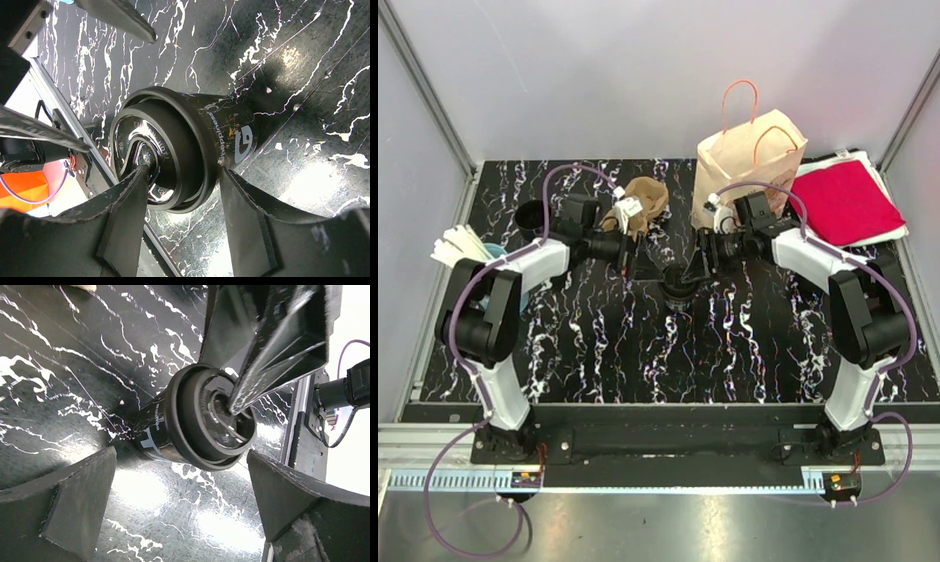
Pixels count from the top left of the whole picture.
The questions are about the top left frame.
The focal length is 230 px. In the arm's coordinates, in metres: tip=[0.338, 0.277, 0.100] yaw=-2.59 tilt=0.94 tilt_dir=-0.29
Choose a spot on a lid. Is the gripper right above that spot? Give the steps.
Lid: at (168, 123)
Going straight down, the gripper lands at: (184, 170)
Error right in the image: about 0.004 m
Error up in the image: about 0.034 m
Image right, in the arm's axes = (cos(yaw), sin(yaw)) = (cos(-2.59), sin(-2.59)) = (-0.852, -0.524)
Image up, in the arm's axes = (-sin(yaw), cos(yaw)) = (0.524, -0.852)
Move = error right * image right + error up * image up = 0.004 * (-0.852, -0.524) + 0.034 * (0.524, -0.852) = (0.014, -0.031) m
New position = tip + move = (0.338, 0.277) + (0.014, -0.031) = (0.352, 0.246) m
Distance to move = sqrt(0.014^2 + (-0.031)^2) = 0.034 m
Lined up (within 0.02 m)? 0.034 >= 0.02, so no
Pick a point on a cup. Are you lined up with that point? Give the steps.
Cup: at (231, 139)
Going straight down, the gripper lands at: (184, 170)
Error right in the image: about 0.017 m
Error up in the image: about 0.019 m
Image right, in the arm's axes = (cos(yaw), sin(yaw)) = (cos(-2.59), sin(-2.59)) = (-0.852, -0.524)
Image up, in the arm's axes = (-sin(yaw), cos(yaw)) = (0.524, -0.852)
Move = error right * image right + error up * image up = 0.017 * (-0.852, -0.524) + 0.019 * (0.524, -0.852) = (-0.005, -0.025) m
New position = tip + move = (0.338, 0.277) + (-0.005, -0.025) = (0.333, 0.252) m
Distance to move = sqrt((-0.005)^2 + (-0.025)^2) = 0.025 m
Lined up (within 0.02 m)? 0.025 >= 0.02, so no
